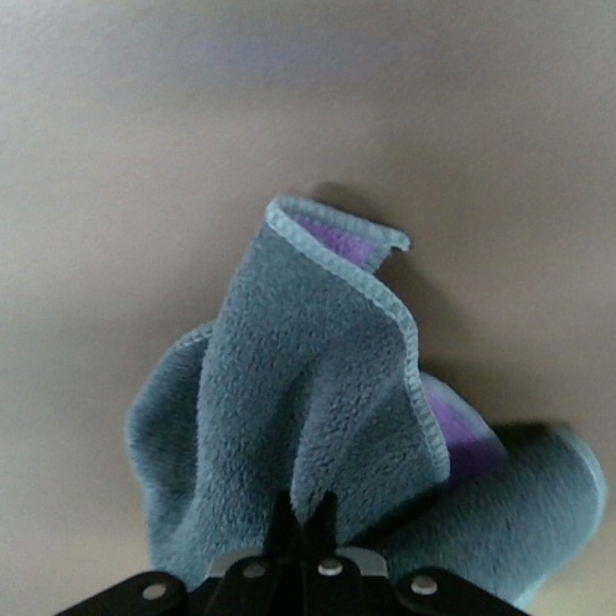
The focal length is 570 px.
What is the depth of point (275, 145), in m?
0.15
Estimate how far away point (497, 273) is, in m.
0.16
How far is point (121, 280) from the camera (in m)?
0.19
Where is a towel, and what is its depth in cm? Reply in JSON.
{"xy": [301, 392], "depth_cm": 15.0}
